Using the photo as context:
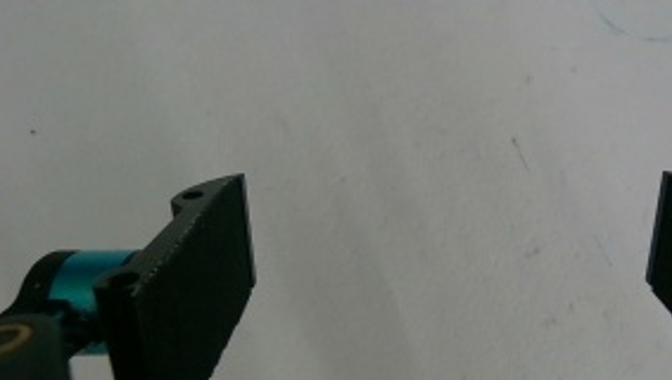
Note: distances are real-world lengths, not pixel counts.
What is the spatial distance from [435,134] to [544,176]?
0.158ft

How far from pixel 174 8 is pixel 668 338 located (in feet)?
0.770

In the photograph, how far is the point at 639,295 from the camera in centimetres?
19.8

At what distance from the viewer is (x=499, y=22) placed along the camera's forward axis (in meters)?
0.208

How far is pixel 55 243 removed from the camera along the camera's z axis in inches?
7.44

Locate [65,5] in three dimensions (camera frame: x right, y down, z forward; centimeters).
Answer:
(-9.8, -6.8, 19.8)

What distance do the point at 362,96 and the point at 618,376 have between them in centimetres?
15.0

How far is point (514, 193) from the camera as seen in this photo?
0.656 feet

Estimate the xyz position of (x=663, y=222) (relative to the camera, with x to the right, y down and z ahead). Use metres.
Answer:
(0.063, 0.006, 0.093)

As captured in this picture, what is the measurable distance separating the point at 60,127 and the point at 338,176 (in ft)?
0.327

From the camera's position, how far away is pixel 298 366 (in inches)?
7.44

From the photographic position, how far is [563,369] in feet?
0.636

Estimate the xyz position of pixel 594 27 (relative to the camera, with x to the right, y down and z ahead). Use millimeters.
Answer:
(112, -71, 210)

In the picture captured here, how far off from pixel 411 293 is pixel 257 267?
2.26 inches

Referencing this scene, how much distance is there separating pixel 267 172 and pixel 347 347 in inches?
2.78

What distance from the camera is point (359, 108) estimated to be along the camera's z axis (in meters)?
0.200

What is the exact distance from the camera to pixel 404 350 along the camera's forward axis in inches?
7.54

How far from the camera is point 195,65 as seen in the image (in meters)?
0.199
